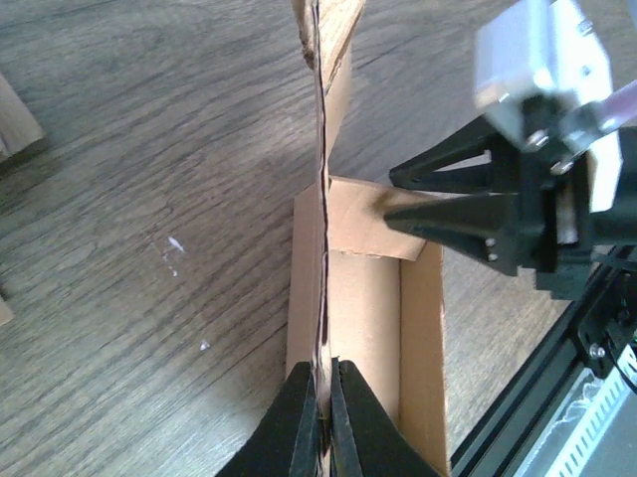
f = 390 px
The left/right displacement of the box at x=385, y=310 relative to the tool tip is 4.6 cm to the right.
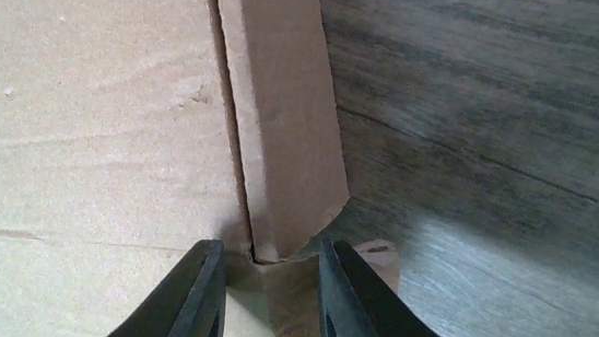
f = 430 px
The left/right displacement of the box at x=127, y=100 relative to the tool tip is 3.5 cm to the left.
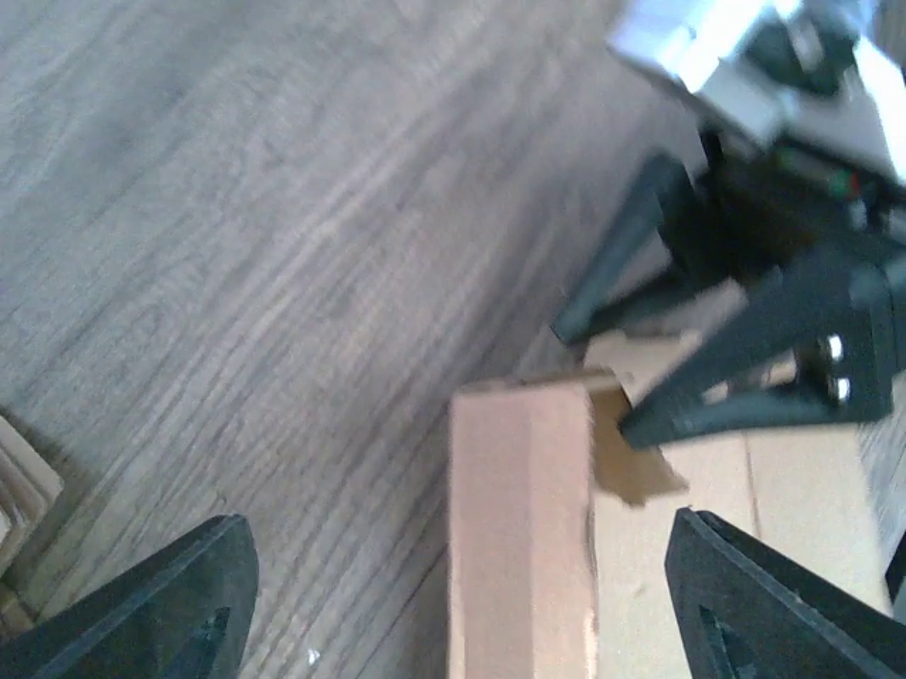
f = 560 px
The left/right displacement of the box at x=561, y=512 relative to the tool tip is 2.8 cm to the right.
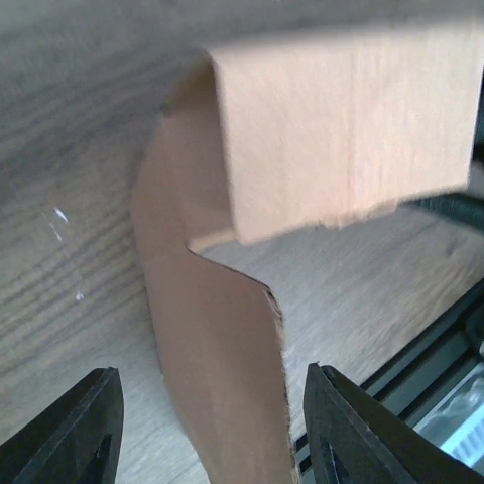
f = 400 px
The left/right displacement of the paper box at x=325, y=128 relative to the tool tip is 3.0 cm to the right.
